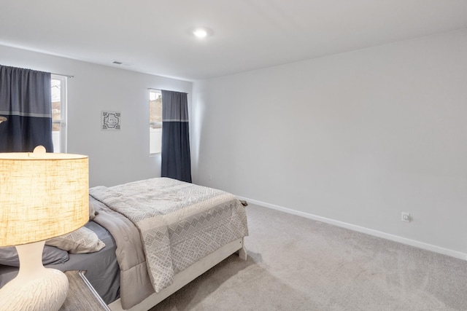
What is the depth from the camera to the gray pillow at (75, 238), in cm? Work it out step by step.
Edge pixels: (45, 242), (105, 246)
True size across the view ≈ 36.8 cm
Size in the image = √((105 - 45)² + (246 - 242)²) = 60 px
Focal length ≈ 240 px
Depth = focal length × true size / size in the image = 240 × 36.8 / 60 = 147.2 cm
